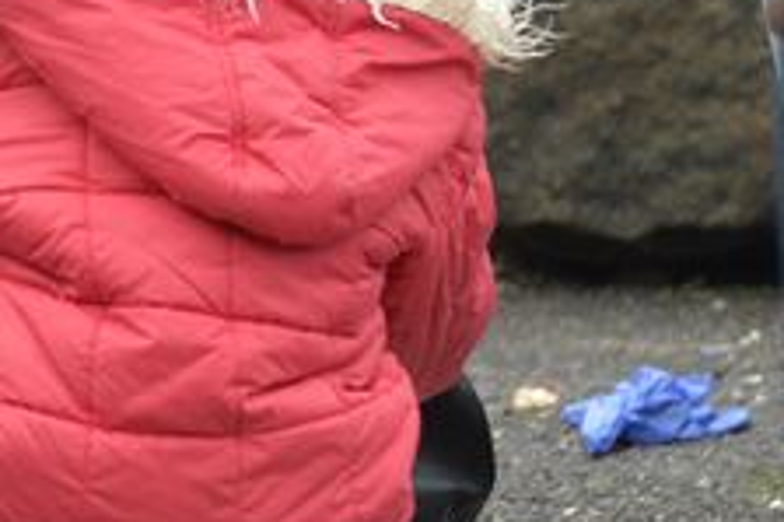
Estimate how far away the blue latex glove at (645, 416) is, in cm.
1062.5
